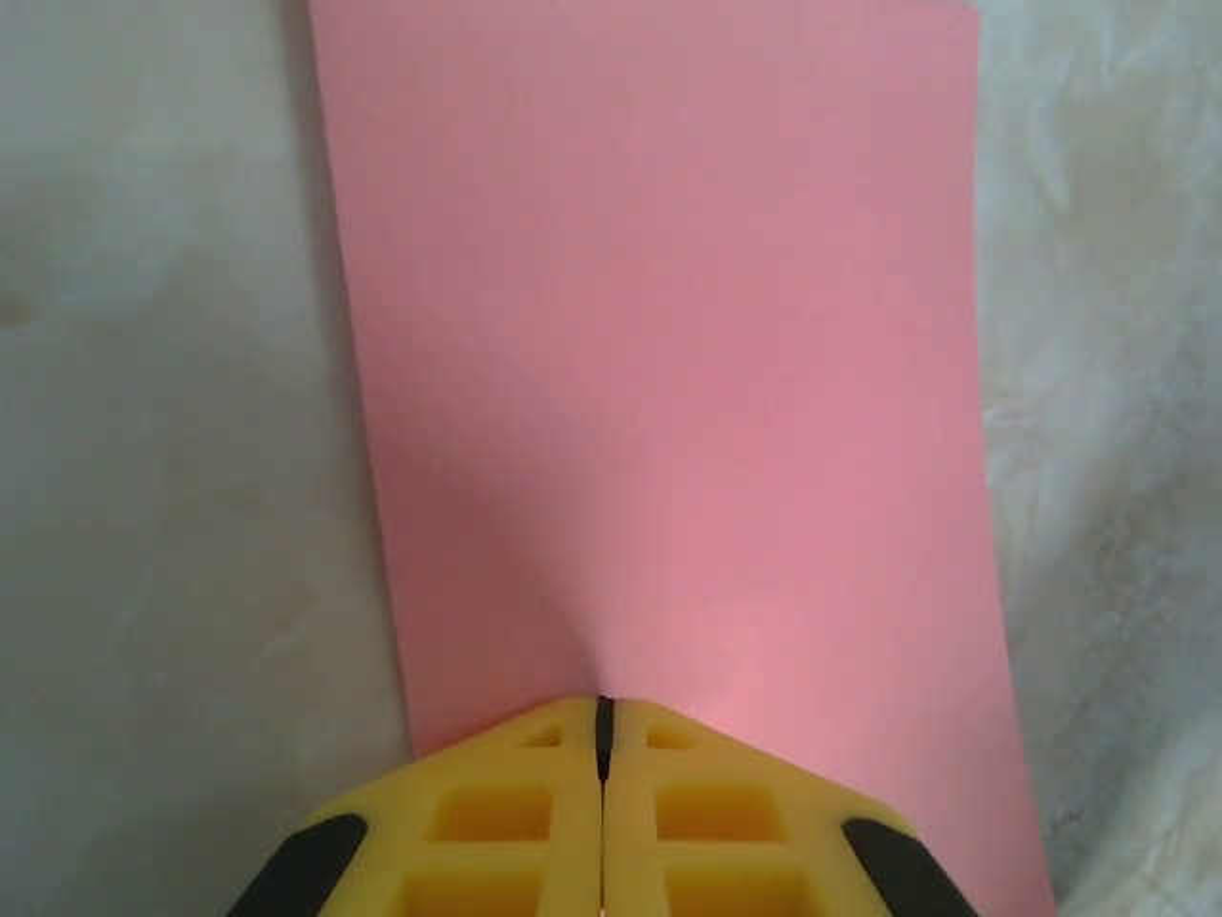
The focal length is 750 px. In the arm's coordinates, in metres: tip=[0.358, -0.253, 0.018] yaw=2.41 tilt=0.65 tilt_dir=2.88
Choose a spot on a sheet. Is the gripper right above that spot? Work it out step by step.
Sheet: at (667, 342)
Where the gripper would land: (594, 731)
Gap right in the image ≈ 0.008 m
Gap up in the image ≈ 0.049 m
Image right, in the arm's axes = (cos(yaw), sin(yaw)) = (cos(2.41), sin(2.41)) = (-0.744, 0.668)
Image up, in the arm's axes = (-sin(yaw), cos(yaw)) = (-0.668, -0.744)
Move = gap right * image right + gap up * image up = 0.008 * (-0.744, 0.668) + 0.049 * (-0.668, -0.744) = (-0.039, -0.031) m
New position = tip + move = (0.358, -0.253) + (-0.039, -0.031) = (0.319, -0.284) m
Distance to move = sqrt((-0.039)^2 + (-0.031)^2) = 0.050 m
Lined up (within 0.02 m)? 0.050 >= 0.02, so no
